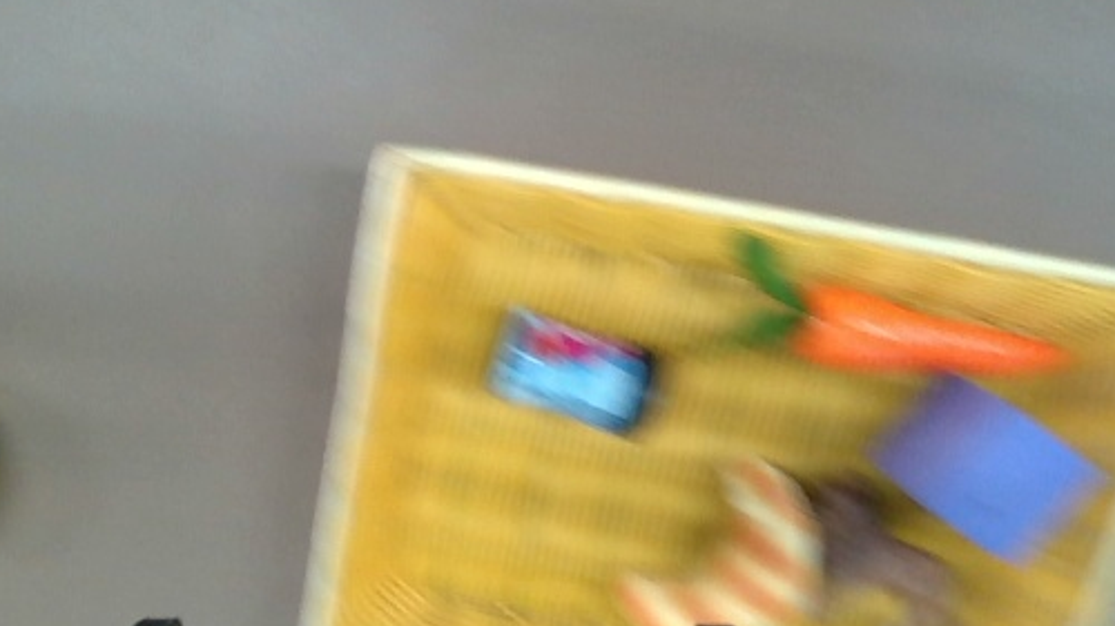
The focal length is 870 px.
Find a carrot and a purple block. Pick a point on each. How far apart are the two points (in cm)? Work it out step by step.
Carrot: pixel (852, 328), depth ≈ 42.4 cm
Purple block: pixel (968, 455), depth ≈ 40.7 cm
Difference across the image ≈ 7.8 cm
Depth difference = 42.4 - 40.7 = 1.7 cm
Straight-line distance = √(difference across the image² + depth difference²) = √(7.8² + 1.7²) = 8.0 cm
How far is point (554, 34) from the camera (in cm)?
43.9
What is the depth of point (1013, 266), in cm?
38.2
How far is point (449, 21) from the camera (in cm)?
44.0
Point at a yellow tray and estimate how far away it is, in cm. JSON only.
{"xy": [482, 522], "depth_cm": 48.8}
